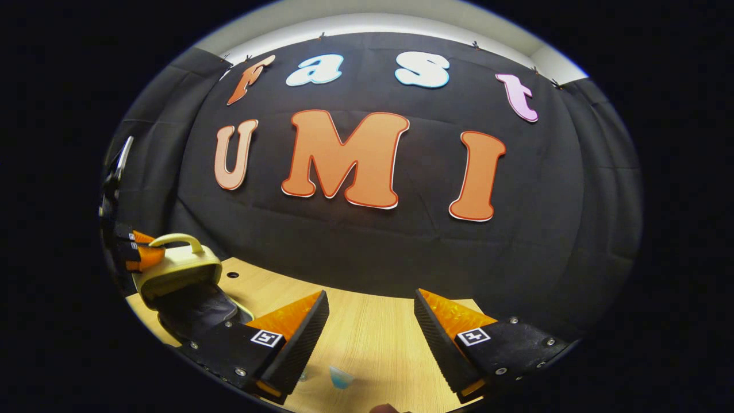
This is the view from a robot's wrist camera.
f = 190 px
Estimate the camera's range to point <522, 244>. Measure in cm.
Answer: about 46 cm
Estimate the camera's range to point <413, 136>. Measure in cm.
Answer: about 46 cm
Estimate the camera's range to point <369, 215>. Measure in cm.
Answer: about 52 cm
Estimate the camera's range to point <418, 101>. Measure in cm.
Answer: about 44 cm
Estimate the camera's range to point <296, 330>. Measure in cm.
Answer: about 8 cm
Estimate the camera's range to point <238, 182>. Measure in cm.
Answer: about 56 cm
